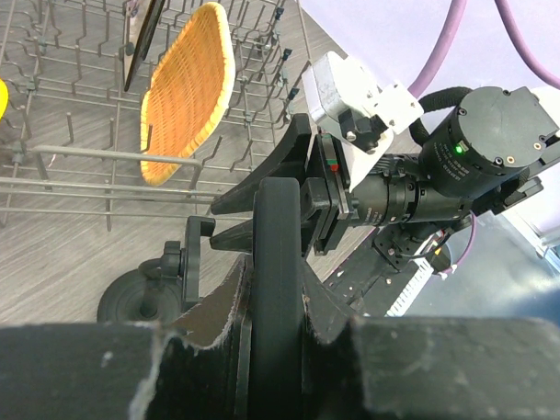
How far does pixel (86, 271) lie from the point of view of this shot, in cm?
about 43.9 centimetres
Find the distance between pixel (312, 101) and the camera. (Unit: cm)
about 20.8 centimetres
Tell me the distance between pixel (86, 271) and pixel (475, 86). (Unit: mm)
about 785 millimetres
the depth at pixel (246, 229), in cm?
about 28.4 centimetres
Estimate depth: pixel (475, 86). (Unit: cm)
about 74.4 centimetres
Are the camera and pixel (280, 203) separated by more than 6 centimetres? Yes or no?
yes
